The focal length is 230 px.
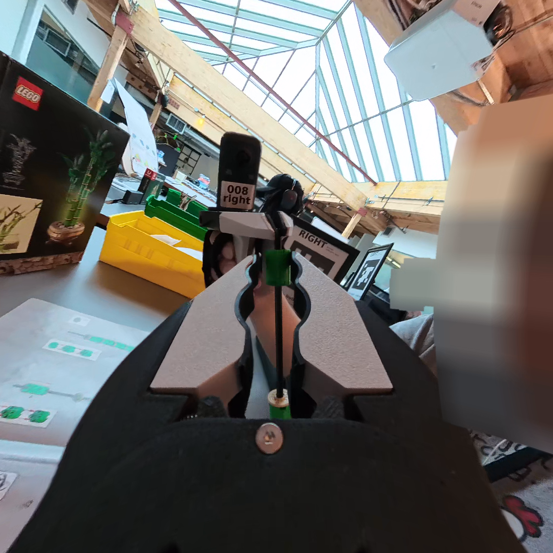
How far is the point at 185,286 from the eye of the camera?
21.88 inches

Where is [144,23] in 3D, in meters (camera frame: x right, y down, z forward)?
(-2.638, -5.066, 4.645)

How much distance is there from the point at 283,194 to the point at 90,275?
2.809ft

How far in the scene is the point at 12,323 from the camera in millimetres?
272

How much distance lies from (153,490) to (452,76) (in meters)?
2.646

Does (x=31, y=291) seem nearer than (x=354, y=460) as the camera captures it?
No

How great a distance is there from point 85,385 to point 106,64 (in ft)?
22.827

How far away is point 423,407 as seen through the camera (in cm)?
5.9

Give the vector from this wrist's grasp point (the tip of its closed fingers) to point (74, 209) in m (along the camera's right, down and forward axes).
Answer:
(-0.332, -0.096, 0.230)

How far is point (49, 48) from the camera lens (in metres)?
4.826

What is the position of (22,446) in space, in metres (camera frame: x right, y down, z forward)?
(-0.195, 0.131, 0.179)

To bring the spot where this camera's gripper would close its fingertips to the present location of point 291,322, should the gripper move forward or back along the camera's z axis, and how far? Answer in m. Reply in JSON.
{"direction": "forward", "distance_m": 0.244}

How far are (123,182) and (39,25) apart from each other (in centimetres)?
669.7

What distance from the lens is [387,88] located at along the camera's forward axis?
4721 mm

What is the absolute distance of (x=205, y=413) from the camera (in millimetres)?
58

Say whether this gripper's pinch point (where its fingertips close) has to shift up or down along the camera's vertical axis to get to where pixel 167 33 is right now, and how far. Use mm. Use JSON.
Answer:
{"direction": "up", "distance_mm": 4981}

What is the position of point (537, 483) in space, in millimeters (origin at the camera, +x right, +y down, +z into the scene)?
(285, 226, 253)

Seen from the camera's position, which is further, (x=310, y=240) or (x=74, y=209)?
(x=310, y=240)

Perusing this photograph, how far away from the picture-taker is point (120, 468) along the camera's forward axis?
4.6cm

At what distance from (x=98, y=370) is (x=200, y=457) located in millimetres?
312

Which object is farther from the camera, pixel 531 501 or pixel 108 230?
pixel 108 230

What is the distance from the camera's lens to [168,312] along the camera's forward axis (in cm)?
47.0

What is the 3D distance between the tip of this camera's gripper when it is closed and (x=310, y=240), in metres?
0.617

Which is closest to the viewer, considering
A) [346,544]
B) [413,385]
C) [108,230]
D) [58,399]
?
[346,544]

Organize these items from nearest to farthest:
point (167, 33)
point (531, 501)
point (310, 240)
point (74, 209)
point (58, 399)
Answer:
point (58, 399) < point (531, 501) < point (74, 209) < point (310, 240) < point (167, 33)

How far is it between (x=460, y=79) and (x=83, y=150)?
2500 mm

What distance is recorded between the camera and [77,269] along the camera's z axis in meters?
0.432
